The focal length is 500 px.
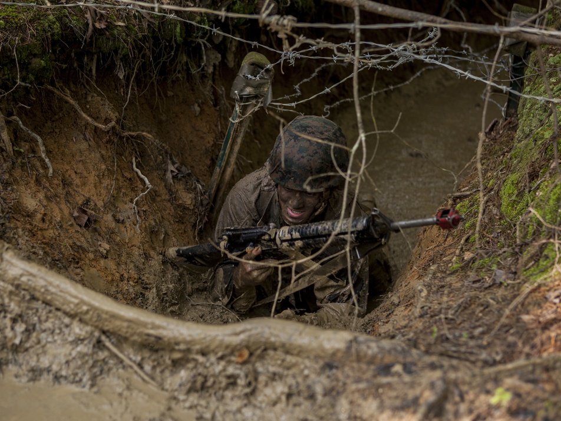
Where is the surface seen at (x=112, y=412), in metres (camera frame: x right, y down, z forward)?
(-0.79, 0.95, 2.36)

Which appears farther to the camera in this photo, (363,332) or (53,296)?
(363,332)

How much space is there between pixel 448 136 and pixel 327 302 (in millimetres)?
4170

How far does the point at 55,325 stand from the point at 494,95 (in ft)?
23.3

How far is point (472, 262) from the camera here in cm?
307

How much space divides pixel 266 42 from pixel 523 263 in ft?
12.7

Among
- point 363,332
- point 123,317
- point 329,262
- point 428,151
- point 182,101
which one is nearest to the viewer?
point 123,317

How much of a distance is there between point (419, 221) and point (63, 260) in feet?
7.52

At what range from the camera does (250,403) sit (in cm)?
240

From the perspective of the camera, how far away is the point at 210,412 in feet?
7.85

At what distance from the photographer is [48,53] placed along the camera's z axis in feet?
12.0

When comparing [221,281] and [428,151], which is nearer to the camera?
[221,281]

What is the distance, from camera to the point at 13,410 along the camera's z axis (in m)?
2.36

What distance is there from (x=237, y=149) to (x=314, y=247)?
153cm

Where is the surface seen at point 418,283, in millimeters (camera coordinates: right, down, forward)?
(874, 464, 3172)

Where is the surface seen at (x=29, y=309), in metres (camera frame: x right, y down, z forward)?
(-1.30, 0.51, 2.62)

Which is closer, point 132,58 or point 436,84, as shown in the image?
point 132,58

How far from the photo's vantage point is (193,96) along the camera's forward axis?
5.11 m

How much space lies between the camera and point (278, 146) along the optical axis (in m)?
3.91

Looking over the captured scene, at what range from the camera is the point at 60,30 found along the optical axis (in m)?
3.73

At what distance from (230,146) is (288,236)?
5.01 ft

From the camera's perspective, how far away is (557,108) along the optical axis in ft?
12.0

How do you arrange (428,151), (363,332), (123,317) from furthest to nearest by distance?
(428,151), (363,332), (123,317)
